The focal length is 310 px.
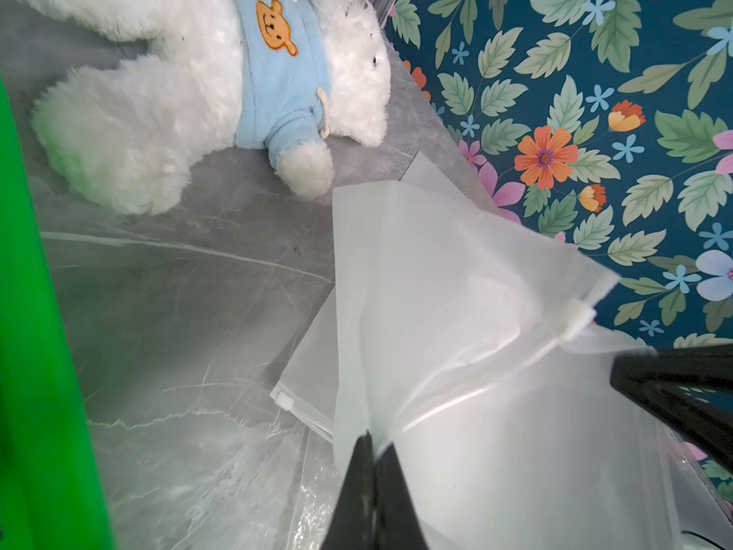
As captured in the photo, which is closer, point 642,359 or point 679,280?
point 642,359

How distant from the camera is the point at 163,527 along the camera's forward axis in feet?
0.57

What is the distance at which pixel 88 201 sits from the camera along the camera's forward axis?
214 millimetres

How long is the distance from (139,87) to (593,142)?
0.52 metres

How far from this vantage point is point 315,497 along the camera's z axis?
214mm

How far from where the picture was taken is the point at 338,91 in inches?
11.05

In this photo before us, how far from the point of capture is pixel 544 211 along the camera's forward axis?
501mm

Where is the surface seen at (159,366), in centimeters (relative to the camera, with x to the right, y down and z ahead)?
(-13.0, 5.4, 20.0)

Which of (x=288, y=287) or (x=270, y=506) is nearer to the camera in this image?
(x=270, y=506)

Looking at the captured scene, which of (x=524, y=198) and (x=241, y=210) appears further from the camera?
(x=524, y=198)

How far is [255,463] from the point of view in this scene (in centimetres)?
20.5

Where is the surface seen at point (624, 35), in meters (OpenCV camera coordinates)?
(0.316, -0.275, 0.363)

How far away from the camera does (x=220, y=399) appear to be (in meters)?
0.21

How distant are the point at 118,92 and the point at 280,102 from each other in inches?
4.27

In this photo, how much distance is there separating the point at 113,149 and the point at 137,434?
0.486 feet

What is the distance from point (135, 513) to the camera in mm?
171

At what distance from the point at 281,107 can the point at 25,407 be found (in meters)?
0.23
